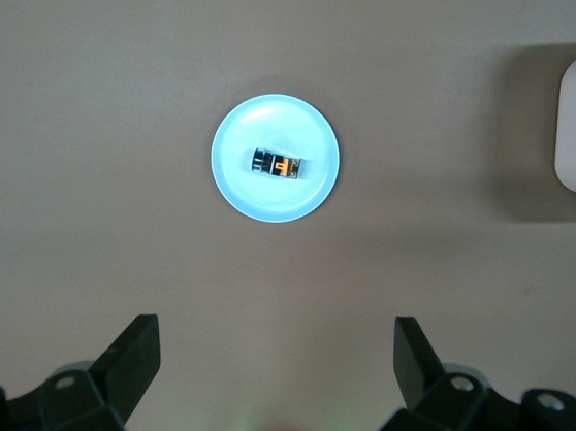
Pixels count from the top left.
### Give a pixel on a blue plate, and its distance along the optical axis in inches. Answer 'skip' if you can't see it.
(x=252, y=199), 24 inches

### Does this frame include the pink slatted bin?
no

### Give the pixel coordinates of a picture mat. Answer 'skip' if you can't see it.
skip

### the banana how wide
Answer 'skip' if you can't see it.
skip

